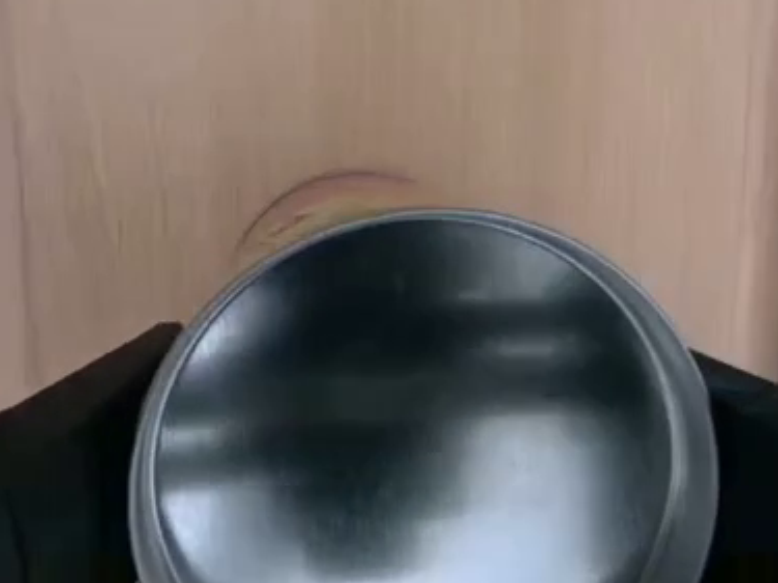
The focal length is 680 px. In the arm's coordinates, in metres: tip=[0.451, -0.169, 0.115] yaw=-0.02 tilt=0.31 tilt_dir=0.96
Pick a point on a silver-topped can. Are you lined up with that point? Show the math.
Silver-topped can: at (424, 399)
Going straight down, the gripper lands at: (402, 348)
Offset right in the image ≈ -0.004 m
Offset up in the image ≈ 0.001 m
Image right, in the arm's axes = (cos(yaw), sin(yaw)) = (cos(-0.02), sin(-0.02)) = (1.000, -0.020)
Image up, in the arm's axes = (-sin(yaw), cos(yaw)) = (0.020, 1.000)
Move = offset right * image right + offset up * image up = -0.004 * (1.000, -0.020) + 0.001 * (0.020, 1.000) = (-0.004, 0.001) m
Target = tip + move = (0.451, -0.169) + (-0.004, 0.001) = (0.447, -0.168) m
Length of the move = sqrt((-0.004)^2 + 0.001^2) = 0.004 m
Lined up (within 0.02 m)? 0.004 < 0.02, so yes
